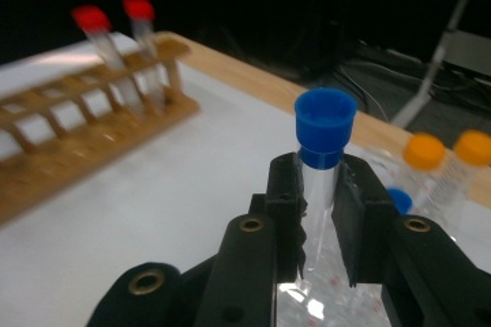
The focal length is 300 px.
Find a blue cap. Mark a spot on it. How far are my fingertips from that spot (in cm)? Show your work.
Where the fingertips would meet: at (310, 180), depth ≈ 11.2 cm
Blue cap: at (325, 105), depth ≈ 7.0 cm
Forward = object depth - fingertip depth = 7.0 - 11.2 = -4.2 cm
Right of the fingertips ≈ 0.0 cm
Down from the fingertips ≈ -2.0 cm
Total distance = √(forward² + right² + down²) = √((-4.2)² + 0.0² + (-2.0)²) = 4.7 cm
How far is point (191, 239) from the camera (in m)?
0.248
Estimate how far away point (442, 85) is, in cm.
173.6
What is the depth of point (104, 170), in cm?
29.6
